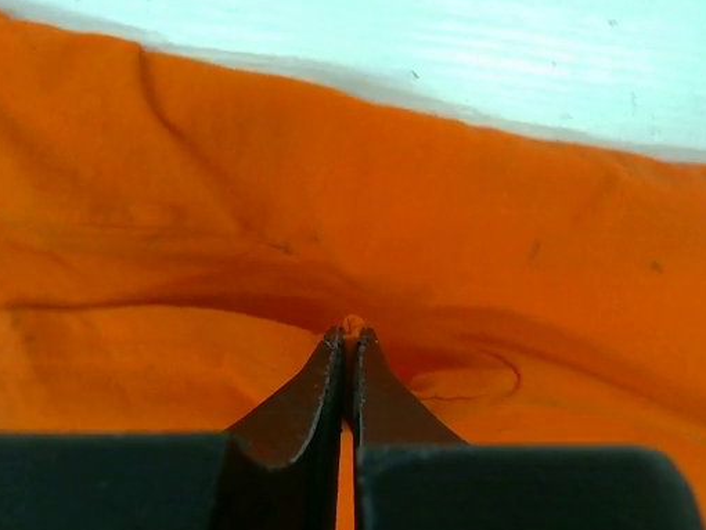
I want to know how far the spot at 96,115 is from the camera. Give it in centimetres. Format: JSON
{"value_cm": 16.8}

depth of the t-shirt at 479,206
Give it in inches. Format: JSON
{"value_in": 6.6}

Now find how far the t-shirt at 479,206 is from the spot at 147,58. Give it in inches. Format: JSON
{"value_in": 4.4}

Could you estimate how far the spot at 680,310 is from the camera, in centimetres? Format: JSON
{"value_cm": 17.7}

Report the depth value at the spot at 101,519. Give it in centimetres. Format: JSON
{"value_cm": 3.1}

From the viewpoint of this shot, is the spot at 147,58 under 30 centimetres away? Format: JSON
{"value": true}

